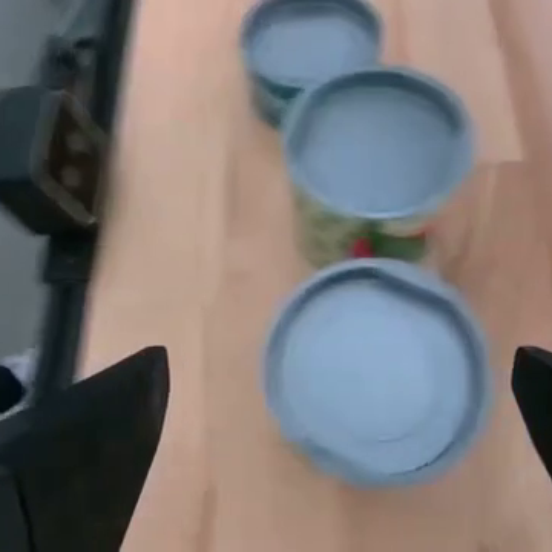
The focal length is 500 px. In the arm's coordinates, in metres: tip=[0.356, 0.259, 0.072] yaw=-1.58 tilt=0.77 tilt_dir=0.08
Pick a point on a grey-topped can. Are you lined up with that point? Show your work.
Grey-topped can: at (377, 384)
Going straight down, the gripper lands at: (348, 393)
Error right in the picture ≈ 0.009 m
Error up in the picture ≈ 0.002 m
Picture right, in the arm's axes = (cos(yaw), sin(yaw)) = (cos(-1.58), sin(-1.58)) = (-0.009, -1.000)
Picture up, in the arm's axes = (-sin(yaw), cos(yaw)) = (1.000, -0.009)
Move = error right × picture right + error up × picture up = 0.009 × (-0.009, -1.000) + 0.002 × (1.000, -0.009) = (0.002, -0.009) m
New position = tip + move = (0.356, 0.259) + (0.002, -0.009) = (0.358, 0.250) m
Distance to move = √(0.002² + (-0.009)²) = 0.009 m
Lined up (within 0.02 m)? 0.009 < 0.02, so yes
